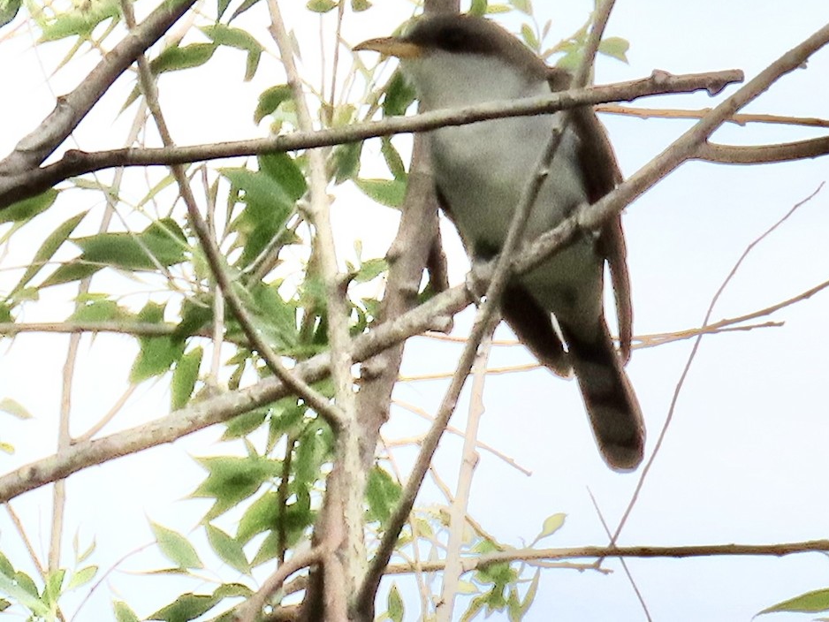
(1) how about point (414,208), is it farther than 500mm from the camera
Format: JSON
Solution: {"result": true}
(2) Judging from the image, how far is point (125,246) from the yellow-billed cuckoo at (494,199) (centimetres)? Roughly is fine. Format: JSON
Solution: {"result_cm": 22}
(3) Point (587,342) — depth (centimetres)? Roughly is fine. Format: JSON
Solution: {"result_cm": 91}
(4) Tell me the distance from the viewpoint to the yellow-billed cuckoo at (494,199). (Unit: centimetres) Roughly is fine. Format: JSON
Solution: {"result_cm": 85}
